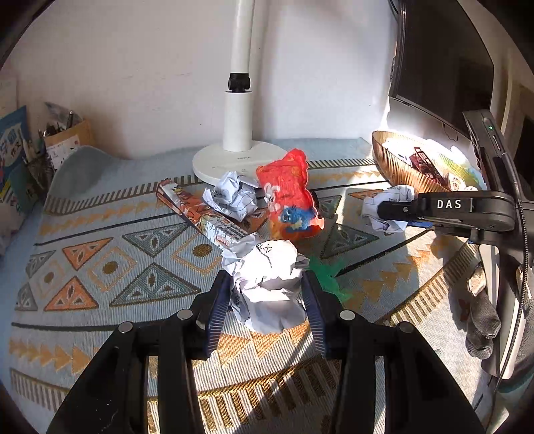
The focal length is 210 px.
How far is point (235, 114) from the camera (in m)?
0.276
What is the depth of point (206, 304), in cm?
8.1
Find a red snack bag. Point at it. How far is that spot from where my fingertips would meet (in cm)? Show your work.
Where the fingertips would meet: at (264, 276), depth ≈ 13.1 cm
Red snack bag: at (293, 219), depth ≈ 17.9 cm
Ahead = object depth - fingertip depth = 17.9 - 13.1 = 4.8 cm
Right of the fingertips ≈ 2.6 cm
Down from the fingertips ≈ -3.8 cm
Distance = √(ahead² + right² + down²) = √(4.8² + 2.6² + (-3.8)²) = 6.7 cm
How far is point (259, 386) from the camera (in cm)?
10.1
